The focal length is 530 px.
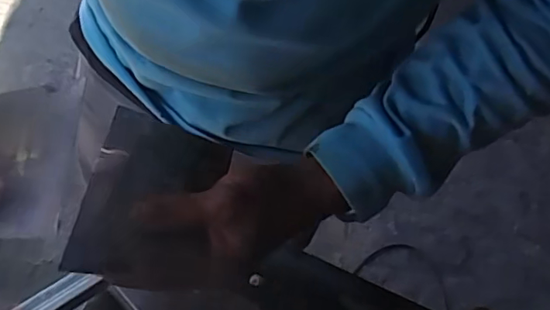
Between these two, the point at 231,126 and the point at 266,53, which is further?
the point at 231,126

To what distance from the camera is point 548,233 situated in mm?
1341

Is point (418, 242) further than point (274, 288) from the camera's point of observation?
Yes

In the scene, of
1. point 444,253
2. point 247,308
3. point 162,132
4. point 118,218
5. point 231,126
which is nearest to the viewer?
point 118,218

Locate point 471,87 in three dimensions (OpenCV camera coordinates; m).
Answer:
(0.133, -0.046, 0.361)

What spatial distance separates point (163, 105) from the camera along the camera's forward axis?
0.54 meters

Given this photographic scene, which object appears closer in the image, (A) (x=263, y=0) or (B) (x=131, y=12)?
(A) (x=263, y=0)

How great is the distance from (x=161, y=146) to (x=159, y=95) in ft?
0.50

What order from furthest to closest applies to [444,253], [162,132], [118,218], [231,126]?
[444,253] > [231,126] > [162,132] > [118,218]

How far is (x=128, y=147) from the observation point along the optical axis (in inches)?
14.93

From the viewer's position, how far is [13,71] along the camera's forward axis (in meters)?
1.45

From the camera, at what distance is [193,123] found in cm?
53.2

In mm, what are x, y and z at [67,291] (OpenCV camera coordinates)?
(-161, 106, 413)

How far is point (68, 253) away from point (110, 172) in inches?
2.40

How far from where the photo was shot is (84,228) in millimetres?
347

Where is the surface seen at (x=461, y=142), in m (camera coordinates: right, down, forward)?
(0.131, -0.009, 0.375)

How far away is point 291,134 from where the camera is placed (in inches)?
20.24

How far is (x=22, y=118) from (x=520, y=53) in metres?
0.33

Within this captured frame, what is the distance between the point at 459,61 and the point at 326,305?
23.0cm

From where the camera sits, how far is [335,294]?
464 mm

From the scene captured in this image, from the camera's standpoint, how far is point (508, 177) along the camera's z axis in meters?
1.39

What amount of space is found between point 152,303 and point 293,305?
4.67 inches

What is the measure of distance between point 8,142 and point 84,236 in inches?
2.99
